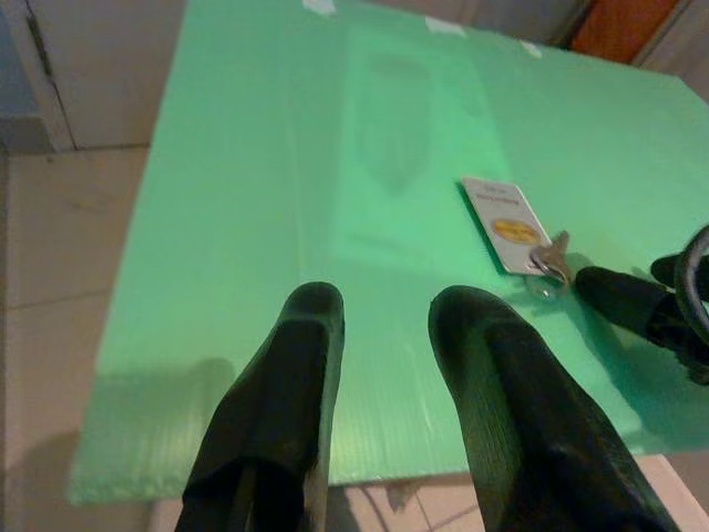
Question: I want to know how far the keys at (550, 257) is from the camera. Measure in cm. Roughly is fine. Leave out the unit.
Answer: 27

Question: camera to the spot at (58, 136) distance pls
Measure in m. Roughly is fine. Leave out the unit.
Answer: 0.87

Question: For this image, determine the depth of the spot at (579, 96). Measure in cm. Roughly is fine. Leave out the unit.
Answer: 45

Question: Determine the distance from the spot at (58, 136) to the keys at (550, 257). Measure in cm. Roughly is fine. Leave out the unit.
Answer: 96

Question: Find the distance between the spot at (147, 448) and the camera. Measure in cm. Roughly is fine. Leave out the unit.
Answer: 15

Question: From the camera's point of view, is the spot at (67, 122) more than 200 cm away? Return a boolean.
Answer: false

